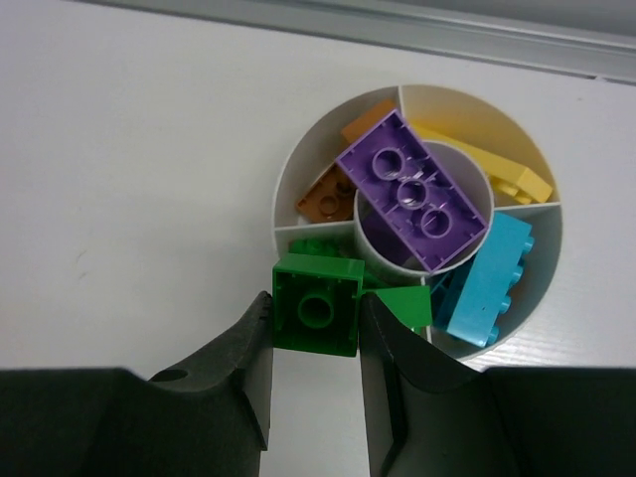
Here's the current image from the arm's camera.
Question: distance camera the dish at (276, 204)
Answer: 20.8 centimetres

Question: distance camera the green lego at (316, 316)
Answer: 13.7 centimetres

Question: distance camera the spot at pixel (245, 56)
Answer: 32.5 centimetres

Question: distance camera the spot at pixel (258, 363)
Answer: 9.7 centimetres

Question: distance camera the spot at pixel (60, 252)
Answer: 30.9 centimetres

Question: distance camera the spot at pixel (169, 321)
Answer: 29.4 centimetres

